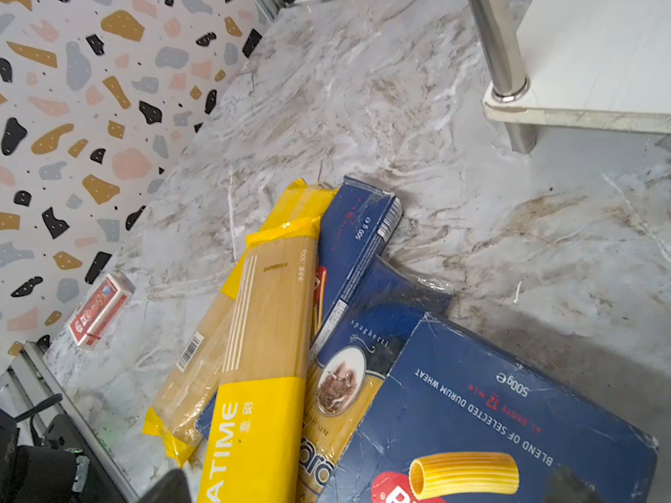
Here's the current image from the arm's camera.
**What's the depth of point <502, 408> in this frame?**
9 inches

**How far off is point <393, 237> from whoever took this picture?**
16 inches

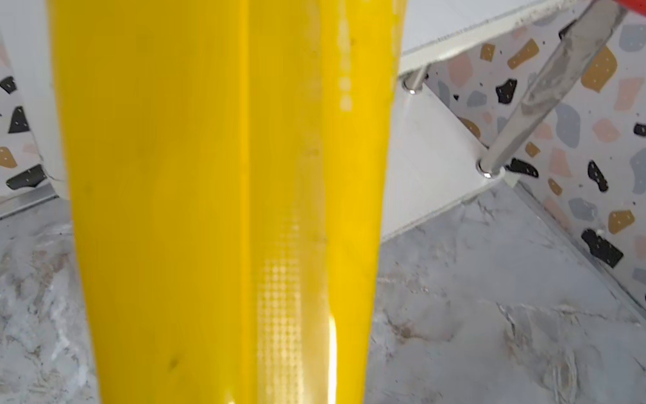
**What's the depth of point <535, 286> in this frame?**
24 inches

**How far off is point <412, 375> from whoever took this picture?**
20 inches

